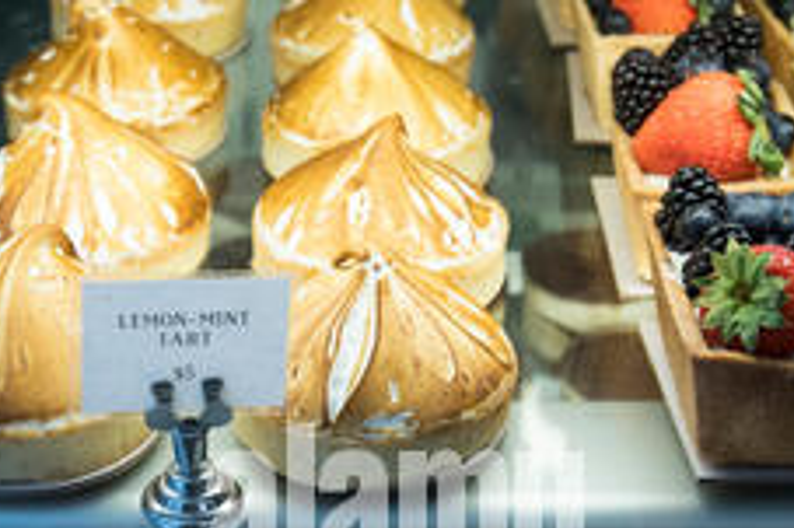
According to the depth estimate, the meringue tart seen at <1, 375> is 77 cm from the camera.
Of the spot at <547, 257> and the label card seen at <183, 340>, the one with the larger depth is the spot at <547, 257>.
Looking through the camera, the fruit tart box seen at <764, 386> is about 75 cm away.
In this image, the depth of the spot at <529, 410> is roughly 81 cm.
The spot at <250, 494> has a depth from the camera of 76 cm.
